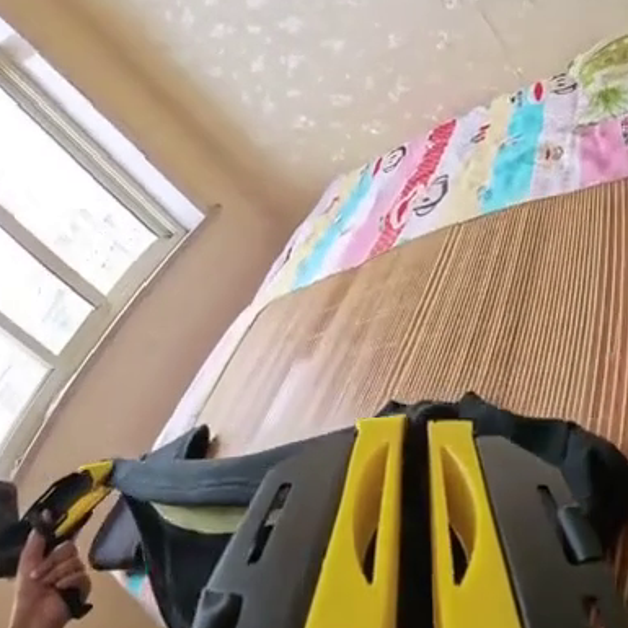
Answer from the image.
- I need to know which is nearer the camera, the spot at (513, 224) or the spot at (377, 101).
- the spot at (513, 224)
- I need to know which is nearer the camera, the spot at (162, 318) or the spot at (485, 252).
- the spot at (485, 252)
- I need to know which is nearer the camera, the spot at (382, 70) or the spot at (331, 173).
- the spot at (382, 70)
- What is the direct line distance between the spot at (31, 459) and the spot at (331, 173)? (Unit: centimetres)
- 160 centimetres
- Could you work out the distance between the spot at (382, 70) and the spot at (377, 101)? (Unit: centimetres)
- 12 centimetres
